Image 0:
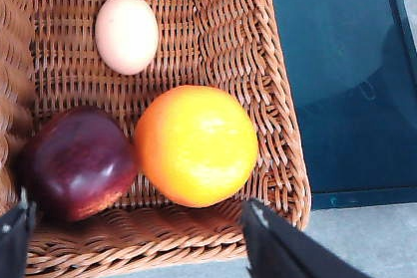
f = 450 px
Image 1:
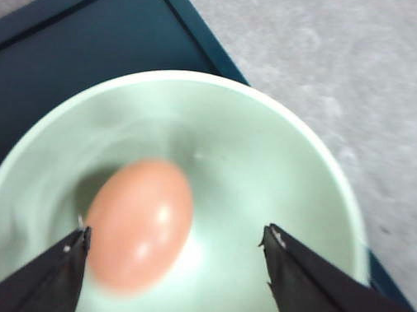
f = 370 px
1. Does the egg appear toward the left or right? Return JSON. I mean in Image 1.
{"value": "left"}
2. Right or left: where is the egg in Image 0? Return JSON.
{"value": "left"}
